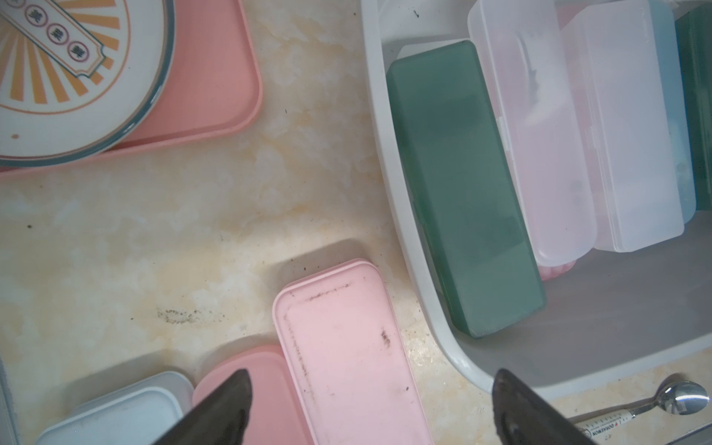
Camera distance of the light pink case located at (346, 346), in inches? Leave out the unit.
7.6

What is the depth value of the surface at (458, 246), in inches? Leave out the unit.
7.1

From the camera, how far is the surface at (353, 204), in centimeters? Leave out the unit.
22.1

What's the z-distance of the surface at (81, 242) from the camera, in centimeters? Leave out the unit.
18.8

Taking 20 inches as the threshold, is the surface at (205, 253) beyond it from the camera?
no

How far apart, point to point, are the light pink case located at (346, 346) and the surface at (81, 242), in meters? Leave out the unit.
0.215

